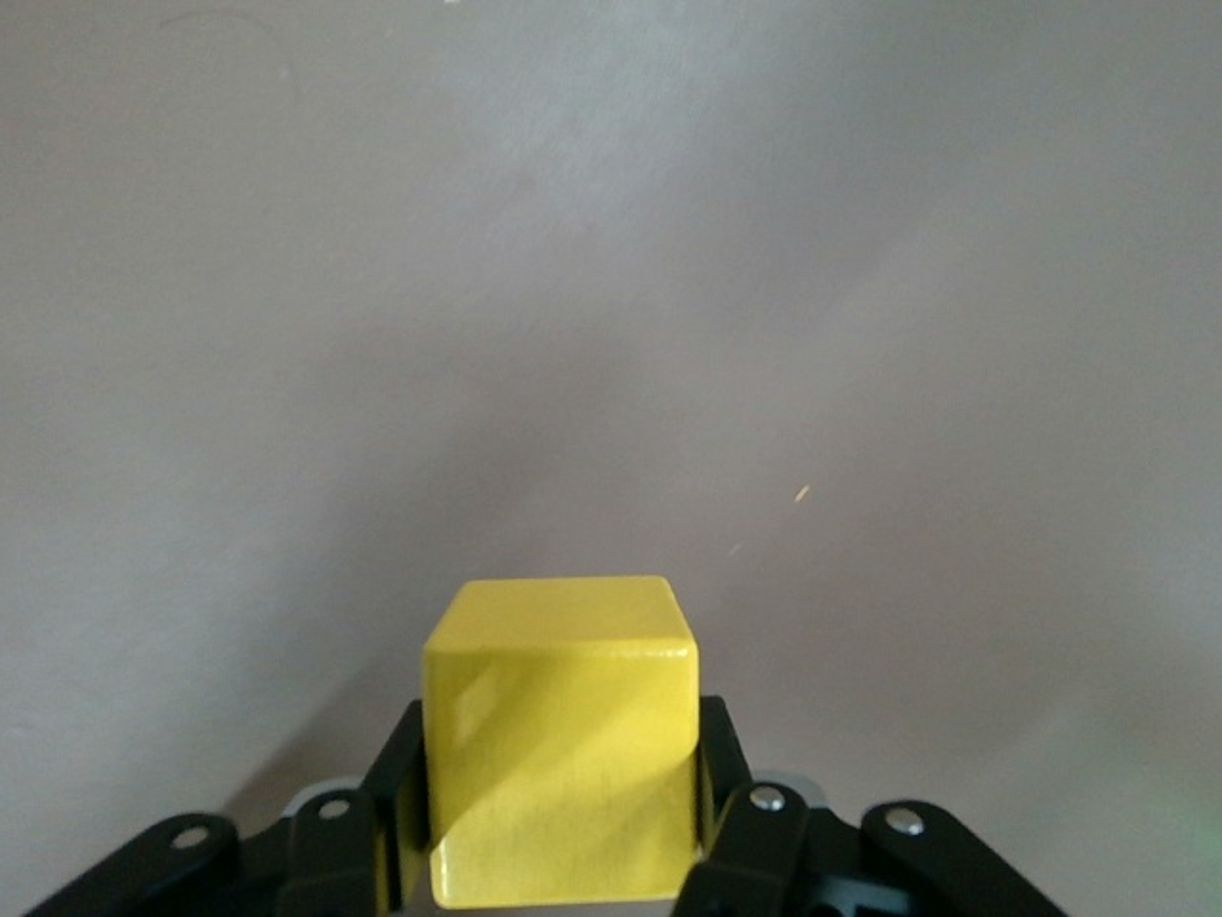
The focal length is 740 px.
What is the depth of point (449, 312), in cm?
32.6
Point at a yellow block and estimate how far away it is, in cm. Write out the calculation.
Position in the image: (562, 682)
Edges: (427, 746), (696, 737)
Apparent size = √((696 - 427)² + (746 - 737)²) = 269 px
Real size ≈ 4.7 cm
Distance from the camera = focal length · real size / apparent size = 740 · 4.7 / 269 = 12.9 cm
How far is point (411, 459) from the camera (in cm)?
34.0
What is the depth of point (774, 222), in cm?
33.5
